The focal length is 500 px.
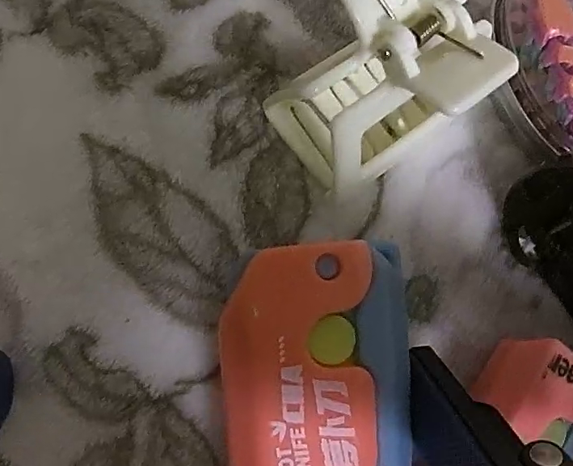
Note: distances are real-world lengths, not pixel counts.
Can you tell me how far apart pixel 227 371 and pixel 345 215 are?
0.158 ft

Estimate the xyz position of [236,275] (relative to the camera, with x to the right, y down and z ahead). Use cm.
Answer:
(-1.2, 1.0, 11.7)

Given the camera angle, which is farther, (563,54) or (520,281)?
(520,281)

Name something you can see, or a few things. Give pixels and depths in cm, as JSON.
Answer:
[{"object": "cream hair clip", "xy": [389, 69], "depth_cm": 8.8}, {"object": "orange carrot knife", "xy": [314, 411], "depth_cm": 9.3}]

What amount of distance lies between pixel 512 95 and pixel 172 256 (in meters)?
0.10

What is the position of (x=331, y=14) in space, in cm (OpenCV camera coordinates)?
(1.4, -6.1, 13.1)

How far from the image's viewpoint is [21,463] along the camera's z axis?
102 millimetres

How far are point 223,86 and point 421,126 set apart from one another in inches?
2.01

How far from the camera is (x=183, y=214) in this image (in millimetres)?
117

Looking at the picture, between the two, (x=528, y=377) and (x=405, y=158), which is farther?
(x=405, y=158)

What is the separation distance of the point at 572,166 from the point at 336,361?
71mm

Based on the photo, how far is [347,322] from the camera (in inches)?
3.84

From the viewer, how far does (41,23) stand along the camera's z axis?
119mm

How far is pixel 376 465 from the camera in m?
0.09

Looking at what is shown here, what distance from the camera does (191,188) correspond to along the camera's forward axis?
11.8 cm

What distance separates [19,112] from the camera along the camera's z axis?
0.12 m

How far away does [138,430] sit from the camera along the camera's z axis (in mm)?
108
